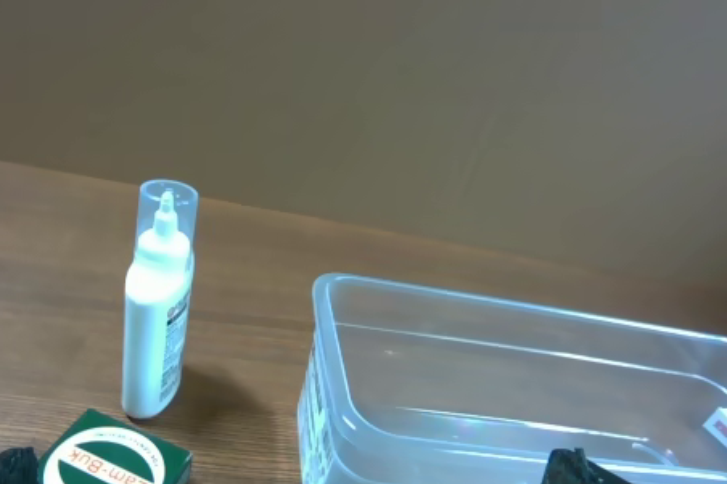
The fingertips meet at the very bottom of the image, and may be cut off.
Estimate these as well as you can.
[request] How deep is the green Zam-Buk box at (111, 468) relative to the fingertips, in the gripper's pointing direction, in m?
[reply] 0.118 meters
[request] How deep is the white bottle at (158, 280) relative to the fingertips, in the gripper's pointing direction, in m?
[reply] 0.171 meters
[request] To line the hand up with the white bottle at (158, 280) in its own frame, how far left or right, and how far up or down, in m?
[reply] 0.069 meters left, 0.041 meters down
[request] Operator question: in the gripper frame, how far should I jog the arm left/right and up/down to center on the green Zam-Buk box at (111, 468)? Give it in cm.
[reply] 8.8 centimeters left, 11.7 centimeters down
